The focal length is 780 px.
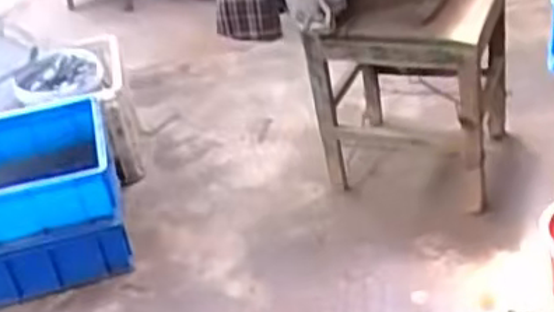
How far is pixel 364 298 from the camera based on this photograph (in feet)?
5.88

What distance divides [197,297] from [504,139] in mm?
979

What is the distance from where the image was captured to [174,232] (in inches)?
89.97

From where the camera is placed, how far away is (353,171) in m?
2.12

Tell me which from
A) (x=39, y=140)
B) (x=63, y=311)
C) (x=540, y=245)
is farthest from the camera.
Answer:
(x=39, y=140)

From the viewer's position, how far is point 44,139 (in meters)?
2.13

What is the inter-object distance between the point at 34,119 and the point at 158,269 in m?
0.53

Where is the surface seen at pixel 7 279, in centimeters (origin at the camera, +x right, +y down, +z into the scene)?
(-62.0, 28.7, 193.1)

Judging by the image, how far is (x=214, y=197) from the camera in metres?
2.28

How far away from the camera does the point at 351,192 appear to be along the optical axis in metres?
2.13

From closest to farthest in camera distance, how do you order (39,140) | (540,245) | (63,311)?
1. (540,245)
2. (63,311)
3. (39,140)

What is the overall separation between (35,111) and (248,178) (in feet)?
1.96

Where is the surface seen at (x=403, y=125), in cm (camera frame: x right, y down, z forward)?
(39.9, -9.7, 242.5)

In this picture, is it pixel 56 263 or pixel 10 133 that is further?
pixel 10 133

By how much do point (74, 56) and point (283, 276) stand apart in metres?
0.94

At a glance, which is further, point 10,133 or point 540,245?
point 10,133

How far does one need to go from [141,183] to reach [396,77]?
81.2 cm

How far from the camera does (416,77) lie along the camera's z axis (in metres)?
2.24

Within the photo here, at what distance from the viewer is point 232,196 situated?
226.2 centimetres

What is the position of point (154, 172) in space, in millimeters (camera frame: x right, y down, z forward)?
(-357, 50, 2401)

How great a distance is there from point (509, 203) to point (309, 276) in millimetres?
562

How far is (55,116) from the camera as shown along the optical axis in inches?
85.16
